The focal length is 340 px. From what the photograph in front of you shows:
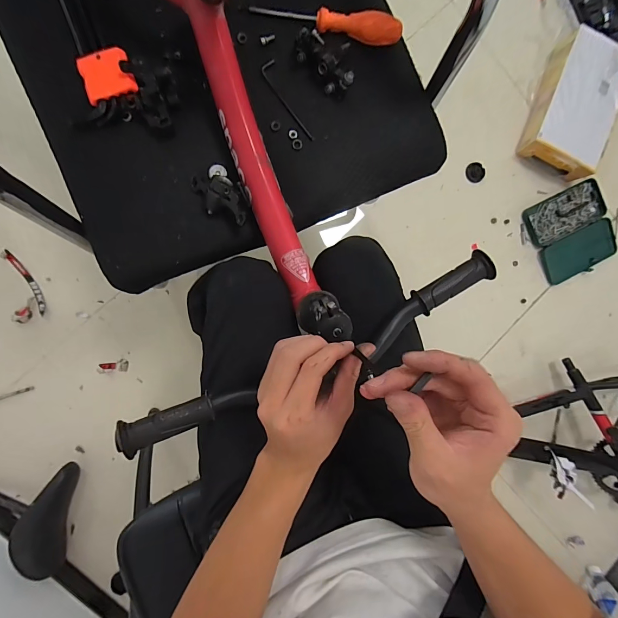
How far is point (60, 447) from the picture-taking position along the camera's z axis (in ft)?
2.686

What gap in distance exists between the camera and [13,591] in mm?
700

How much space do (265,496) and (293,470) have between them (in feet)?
0.109

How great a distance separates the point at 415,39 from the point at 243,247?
0.917 meters

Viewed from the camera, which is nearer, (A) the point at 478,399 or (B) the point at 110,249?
(A) the point at 478,399

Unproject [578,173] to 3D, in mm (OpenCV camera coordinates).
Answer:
(730, -367, 919)

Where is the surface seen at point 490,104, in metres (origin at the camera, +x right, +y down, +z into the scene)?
(0.507, -0.571, 0.943)

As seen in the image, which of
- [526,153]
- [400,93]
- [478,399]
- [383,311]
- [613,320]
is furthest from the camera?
[613,320]

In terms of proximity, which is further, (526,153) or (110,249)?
(526,153)

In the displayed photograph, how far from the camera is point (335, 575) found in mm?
330

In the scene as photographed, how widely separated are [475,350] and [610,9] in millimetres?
1049

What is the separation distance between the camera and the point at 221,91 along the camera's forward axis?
37.4 cm

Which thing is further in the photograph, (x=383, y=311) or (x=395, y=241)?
(x=395, y=241)

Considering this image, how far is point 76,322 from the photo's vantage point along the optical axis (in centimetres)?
81.6

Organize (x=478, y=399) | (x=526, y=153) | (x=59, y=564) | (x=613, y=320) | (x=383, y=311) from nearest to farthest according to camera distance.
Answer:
(x=478, y=399) < (x=383, y=311) < (x=59, y=564) < (x=526, y=153) < (x=613, y=320)

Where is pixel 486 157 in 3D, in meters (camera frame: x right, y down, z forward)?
(0.500, -0.428, 0.955)

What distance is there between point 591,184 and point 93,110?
1.210m

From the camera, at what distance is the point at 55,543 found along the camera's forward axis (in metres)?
0.759

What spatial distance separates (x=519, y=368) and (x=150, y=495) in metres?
0.995

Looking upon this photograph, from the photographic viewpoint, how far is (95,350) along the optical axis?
824mm

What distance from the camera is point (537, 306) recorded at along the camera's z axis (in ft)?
3.267

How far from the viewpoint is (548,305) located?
1002mm

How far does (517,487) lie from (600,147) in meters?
0.967
